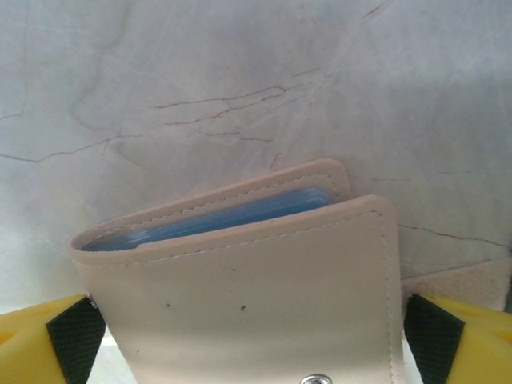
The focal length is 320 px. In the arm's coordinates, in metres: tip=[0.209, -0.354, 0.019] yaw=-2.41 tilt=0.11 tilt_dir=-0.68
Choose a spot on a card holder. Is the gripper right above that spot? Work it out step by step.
Card holder: at (285, 296)
Spot straight below the gripper: (254, 311)
Offset right in the image ≈ 0.008 m
Offset up in the image ≈ 0.015 m
Image right, in the arm's axes = (cos(yaw), sin(yaw)) = (cos(-2.41), sin(-2.41)) = (-0.744, -0.668)
Image up, in the arm's axes = (-sin(yaw), cos(yaw)) = (0.668, -0.744)
Move = offset right × image right + offset up × image up = 0.008 × (-0.744, -0.668) + 0.015 × (0.668, -0.744) = (0.004, -0.017) m
New position = tip + move = (0.209, -0.354) + (0.004, -0.017) = (0.213, -0.371) m
Length of the move = √(0.004² + (-0.017)²) = 0.017 m
Lined up (within 0.02 m)? 0.017 < 0.02, so yes
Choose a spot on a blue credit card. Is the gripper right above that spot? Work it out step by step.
Blue credit card: at (312, 198)
Spot straight below the gripper: (254, 311)
Offset right in the image ≈ 0.014 m
Offset up in the image ≈ 0.037 m
Image right, in the arm's axes = (cos(yaw), sin(yaw)) = (cos(-2.41), sin(-2.41)) = (-0.744, -0.668)
Image up, in the arm's axes = (-sin(yaw), cos(yaw)) = (0.668, -0.744)
Move = offset right × image right + offset up × image up = 0.014 × (-0.744, -0.668) + 0.037 × (0.668, -0.744) = (0.014, -0.037) m
New position = tip + move = (0.209, -0.354) + (0.014, -0.037) = (0.223, -0.391) m
Length of the move = √(0.014² + (-0.037)²) = 0.040 m
Lined up (within 0.02 m)? 0.040 ≥ 0.02, so no
